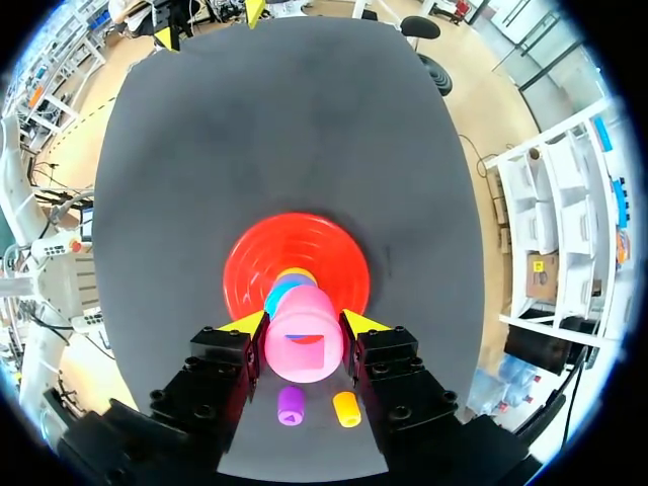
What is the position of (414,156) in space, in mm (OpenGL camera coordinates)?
(147, 115, -267)

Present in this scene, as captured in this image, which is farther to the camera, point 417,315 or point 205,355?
point 417,315

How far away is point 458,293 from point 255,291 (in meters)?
0.281

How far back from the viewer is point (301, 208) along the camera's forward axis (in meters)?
0.257

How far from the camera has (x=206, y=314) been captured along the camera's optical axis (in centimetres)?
24.3

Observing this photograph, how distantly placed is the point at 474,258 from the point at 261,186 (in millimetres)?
328

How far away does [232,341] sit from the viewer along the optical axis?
0.073 meters

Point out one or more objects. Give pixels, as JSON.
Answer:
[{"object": "pink cylinder", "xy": [301, 347]}]

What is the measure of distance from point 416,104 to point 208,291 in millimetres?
421

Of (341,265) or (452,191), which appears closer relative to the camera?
(341,265)

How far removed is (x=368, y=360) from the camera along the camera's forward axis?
70mm

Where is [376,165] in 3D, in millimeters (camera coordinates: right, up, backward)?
(85, 94, -264)

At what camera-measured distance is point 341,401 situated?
229 mm

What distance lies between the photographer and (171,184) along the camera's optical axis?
0.252 metres

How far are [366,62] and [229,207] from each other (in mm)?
337

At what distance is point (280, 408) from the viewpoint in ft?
0.660

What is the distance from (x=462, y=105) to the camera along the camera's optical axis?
3.585 feet

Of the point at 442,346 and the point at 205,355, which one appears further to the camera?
the point at 442,346
